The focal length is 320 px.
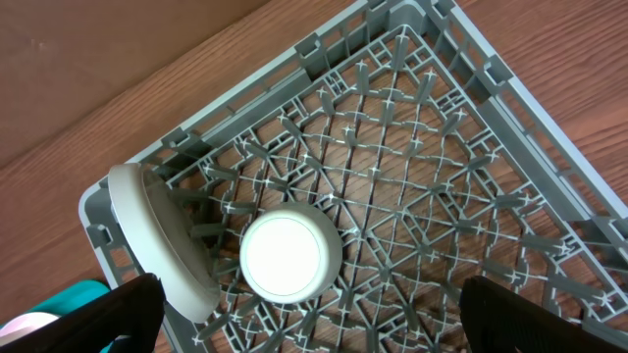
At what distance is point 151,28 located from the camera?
1.435 feet

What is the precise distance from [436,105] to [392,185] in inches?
4.62

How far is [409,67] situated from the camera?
0.425m

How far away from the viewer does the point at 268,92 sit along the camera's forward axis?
15.89 inches

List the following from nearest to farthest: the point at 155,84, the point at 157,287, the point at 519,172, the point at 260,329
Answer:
the point at 157,287 → the point at 519,172 → the point at 260,329 → the point at 155,84

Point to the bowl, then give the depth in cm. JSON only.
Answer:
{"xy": [286, 257], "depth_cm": 33.7}

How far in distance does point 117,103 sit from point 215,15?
218mm

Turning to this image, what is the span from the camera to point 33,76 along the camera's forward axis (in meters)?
0.420

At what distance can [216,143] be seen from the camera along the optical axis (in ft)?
1.456

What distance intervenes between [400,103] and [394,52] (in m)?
0.066

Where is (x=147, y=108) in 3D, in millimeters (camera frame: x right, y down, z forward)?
(-261, -107, 505)

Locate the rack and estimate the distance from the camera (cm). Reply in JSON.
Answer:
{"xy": [442, 147], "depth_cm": 40.6}

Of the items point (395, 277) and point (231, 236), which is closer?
point (395, 277)

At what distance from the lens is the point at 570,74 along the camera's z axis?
0.400 metres

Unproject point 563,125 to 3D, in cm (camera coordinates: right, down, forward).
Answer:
(31.7, -6.3, 39.6)

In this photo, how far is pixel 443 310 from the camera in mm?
382

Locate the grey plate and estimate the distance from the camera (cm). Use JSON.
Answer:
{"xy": [158, 246], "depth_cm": 25.8}

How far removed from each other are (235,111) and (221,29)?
17.8 cm

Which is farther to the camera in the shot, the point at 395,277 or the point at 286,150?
the point at 286,150

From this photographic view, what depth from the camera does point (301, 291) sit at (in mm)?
333
